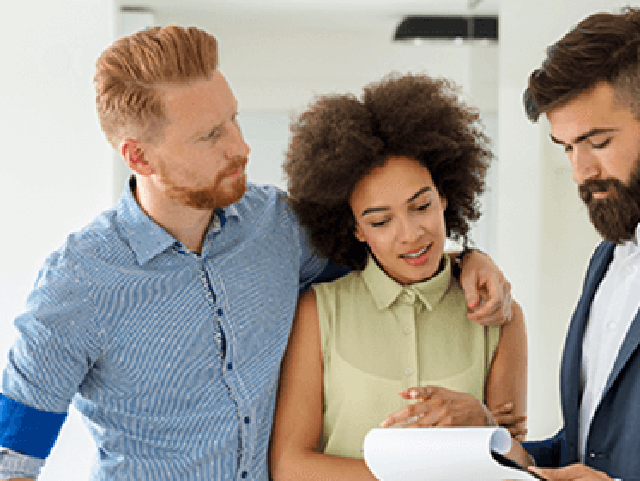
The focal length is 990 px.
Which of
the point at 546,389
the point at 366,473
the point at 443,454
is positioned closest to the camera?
the point at 443,454

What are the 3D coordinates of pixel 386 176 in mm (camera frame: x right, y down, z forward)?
(101, -99, 1531)

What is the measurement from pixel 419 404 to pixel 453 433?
25 cm

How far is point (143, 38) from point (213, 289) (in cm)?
42

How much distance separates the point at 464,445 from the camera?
3.58 feet

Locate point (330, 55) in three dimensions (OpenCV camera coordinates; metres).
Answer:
(0.04, -0.71, 3.85)

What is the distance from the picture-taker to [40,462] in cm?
153

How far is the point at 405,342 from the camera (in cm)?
155

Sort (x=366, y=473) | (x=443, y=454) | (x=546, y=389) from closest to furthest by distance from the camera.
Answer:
(x=443, y=454), (x=366, y=473), (x=546, y=389)

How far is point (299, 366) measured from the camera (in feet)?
5.16

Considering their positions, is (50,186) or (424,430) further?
(50,186)

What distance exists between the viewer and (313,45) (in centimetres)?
386

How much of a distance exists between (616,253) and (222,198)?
0.61 m

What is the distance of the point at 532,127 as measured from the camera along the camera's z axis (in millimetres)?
3463

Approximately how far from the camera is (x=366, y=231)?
1551 millimetres

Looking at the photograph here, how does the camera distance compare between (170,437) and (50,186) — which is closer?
(170,437)

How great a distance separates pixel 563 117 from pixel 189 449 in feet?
2.52

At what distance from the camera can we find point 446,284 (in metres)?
1.59

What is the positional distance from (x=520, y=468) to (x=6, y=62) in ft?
10.7

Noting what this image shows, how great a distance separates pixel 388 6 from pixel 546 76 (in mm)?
2558

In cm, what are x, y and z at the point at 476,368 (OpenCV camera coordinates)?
(24, 20, 155)

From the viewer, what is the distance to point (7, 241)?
3.84 meters

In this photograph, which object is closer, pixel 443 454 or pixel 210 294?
pixel 443 454
